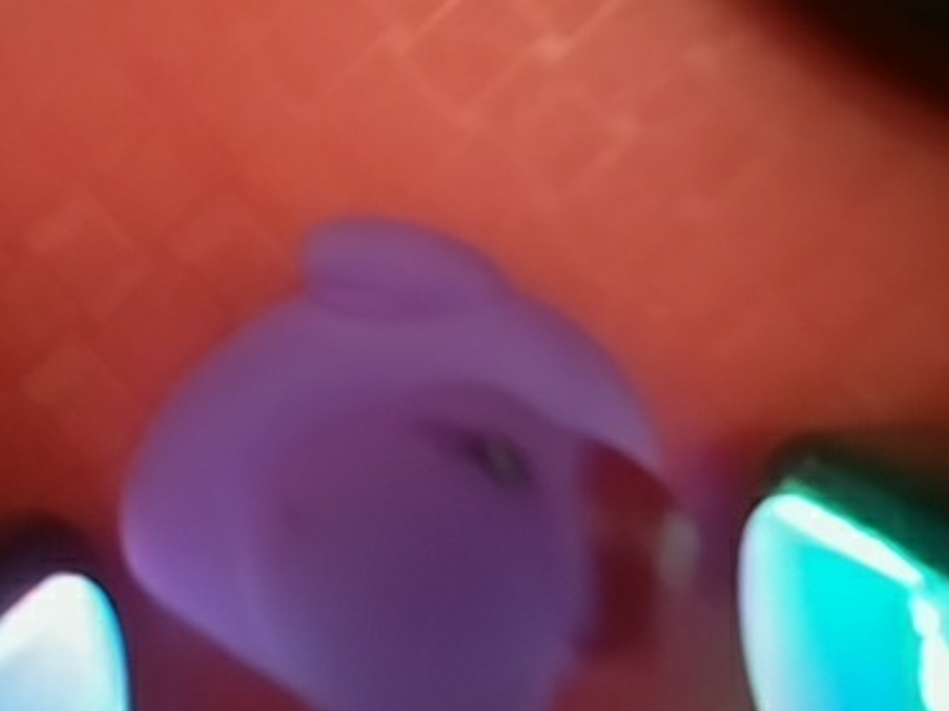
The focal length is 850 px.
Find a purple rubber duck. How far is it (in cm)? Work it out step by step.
Position in the image: (401, 500)
Edges: (231, 343), (585, 654)
Size in pixels = √((585 - 231)² + (654 - 343)²) = 471 px
True size ≈ 3.7 cm
Distance = focal length · true size / size in pixels = 850 · 3.7 / 471 = 6.7 cm
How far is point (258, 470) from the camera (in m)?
0.063
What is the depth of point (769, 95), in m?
0.064
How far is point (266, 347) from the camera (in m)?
0.064
